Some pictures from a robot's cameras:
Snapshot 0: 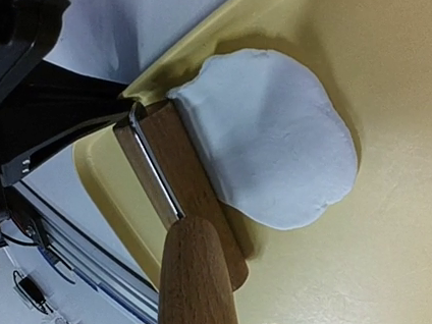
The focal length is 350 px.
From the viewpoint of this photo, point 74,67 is 200 mm away.
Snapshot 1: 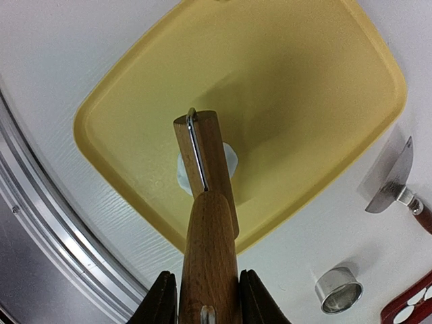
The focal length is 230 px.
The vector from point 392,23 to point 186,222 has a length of 328 mm.
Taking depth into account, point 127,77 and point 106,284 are 255 mm apart.
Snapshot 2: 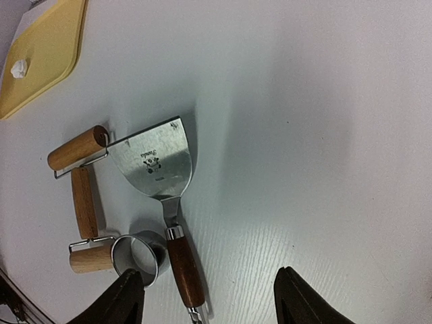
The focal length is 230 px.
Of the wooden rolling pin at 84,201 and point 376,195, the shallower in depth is point 376,195.
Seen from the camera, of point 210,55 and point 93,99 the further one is point 93,99.
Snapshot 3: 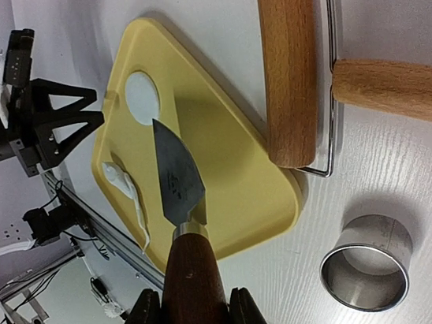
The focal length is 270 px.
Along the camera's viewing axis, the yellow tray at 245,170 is 212 mm out.
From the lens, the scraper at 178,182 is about 195 mm away.
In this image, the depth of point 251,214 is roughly 228 mm.
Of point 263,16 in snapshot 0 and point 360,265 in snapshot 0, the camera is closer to point 263,16 in snapshot 0.
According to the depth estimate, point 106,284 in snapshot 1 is 258 mm from the camera.
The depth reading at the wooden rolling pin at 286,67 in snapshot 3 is 130 mm.
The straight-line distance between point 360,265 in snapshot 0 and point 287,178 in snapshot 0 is 58 mm.
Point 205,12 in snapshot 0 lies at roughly 131 mm from the camera.
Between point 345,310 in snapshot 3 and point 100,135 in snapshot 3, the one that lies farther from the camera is point 100,135 in snapshot 3.
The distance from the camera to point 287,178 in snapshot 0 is 142 mm.
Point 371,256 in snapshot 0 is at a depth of 145 mm.
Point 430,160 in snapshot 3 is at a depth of 119 mm.
